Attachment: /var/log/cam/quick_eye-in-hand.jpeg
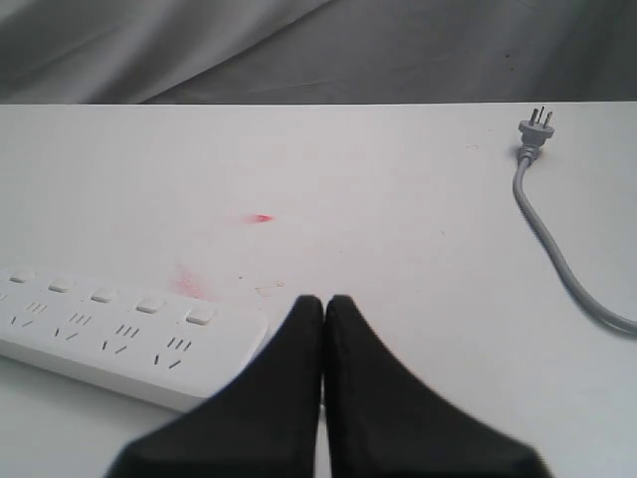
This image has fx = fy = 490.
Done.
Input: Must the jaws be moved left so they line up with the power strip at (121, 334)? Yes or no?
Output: yes
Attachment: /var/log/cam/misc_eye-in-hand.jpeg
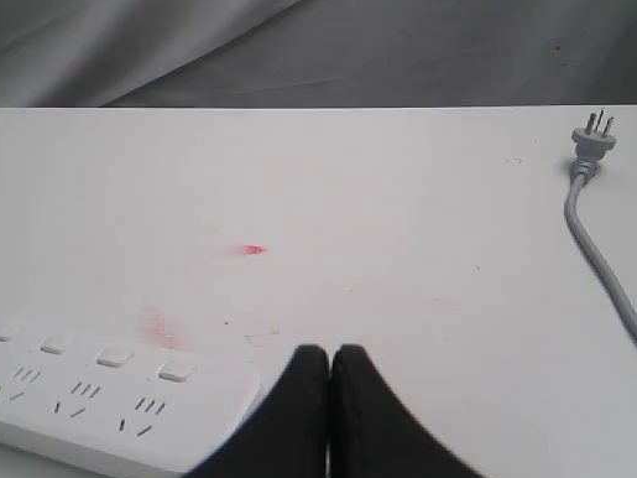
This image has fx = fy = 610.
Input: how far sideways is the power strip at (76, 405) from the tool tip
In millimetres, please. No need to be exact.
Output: 128 left
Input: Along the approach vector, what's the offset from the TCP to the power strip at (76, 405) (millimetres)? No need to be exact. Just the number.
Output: 173
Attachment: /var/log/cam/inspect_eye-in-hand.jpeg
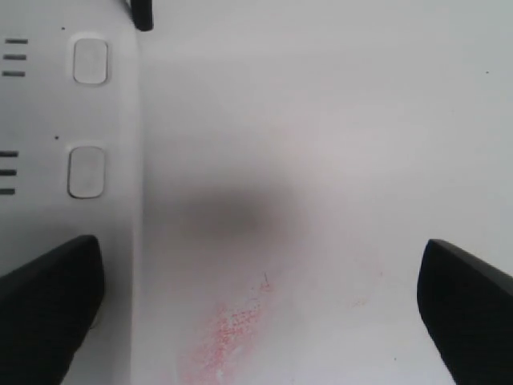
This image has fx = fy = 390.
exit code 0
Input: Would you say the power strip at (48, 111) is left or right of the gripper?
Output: left
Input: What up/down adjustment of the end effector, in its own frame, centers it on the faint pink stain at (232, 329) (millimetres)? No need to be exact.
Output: 41 down
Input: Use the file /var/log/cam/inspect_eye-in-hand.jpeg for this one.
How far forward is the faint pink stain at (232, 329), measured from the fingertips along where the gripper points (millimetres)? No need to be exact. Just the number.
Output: 29
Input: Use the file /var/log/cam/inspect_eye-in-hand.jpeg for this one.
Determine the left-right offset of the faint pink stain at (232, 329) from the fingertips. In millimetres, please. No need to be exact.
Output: 11 left
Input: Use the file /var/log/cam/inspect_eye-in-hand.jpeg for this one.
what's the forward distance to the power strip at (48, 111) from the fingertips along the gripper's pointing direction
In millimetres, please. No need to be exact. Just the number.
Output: 39
